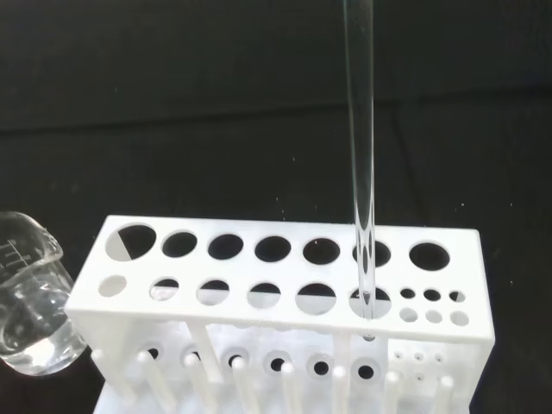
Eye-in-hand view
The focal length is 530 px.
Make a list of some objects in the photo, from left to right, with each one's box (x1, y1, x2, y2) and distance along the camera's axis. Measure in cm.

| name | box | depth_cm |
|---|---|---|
| glass beaker | [0, 212, 86, 375] | 34.8 |
| white test tube rack | [66, 216, 494, 414] | 28.6 |

